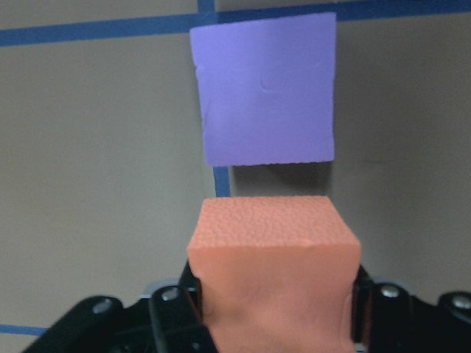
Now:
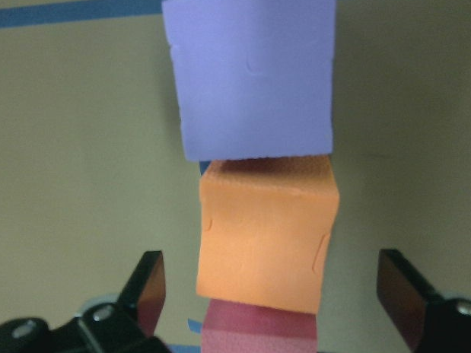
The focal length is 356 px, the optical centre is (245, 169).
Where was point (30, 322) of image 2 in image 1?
on the gripper
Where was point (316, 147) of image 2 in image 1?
[319, 154]
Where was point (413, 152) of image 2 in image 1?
[407, 158]
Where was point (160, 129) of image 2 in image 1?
[179, 135]
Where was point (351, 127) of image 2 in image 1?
[351, 135]
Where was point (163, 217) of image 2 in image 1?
[179, 215]
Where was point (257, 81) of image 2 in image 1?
[269, 98]
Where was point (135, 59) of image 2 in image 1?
[157, 73]
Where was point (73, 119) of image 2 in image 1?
[99, 125]
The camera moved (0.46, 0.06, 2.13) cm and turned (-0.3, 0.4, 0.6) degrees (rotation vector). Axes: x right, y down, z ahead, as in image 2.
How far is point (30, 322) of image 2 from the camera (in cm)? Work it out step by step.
In image 1: it moves with the camera, so can't triangulate
Depth by eye ~ 9.5 cm
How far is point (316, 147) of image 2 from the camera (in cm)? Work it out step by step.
In image 1: (319, 154)
Lens distortion: small
Corrected for the turn = (319, 154) rotated by (0.3, -0.4, -0.6) degrees = (316, 151)
Disparity in y = 151 - 147 = 4 px, too small to triangulate
Depth by eye ~ 13.3 cm
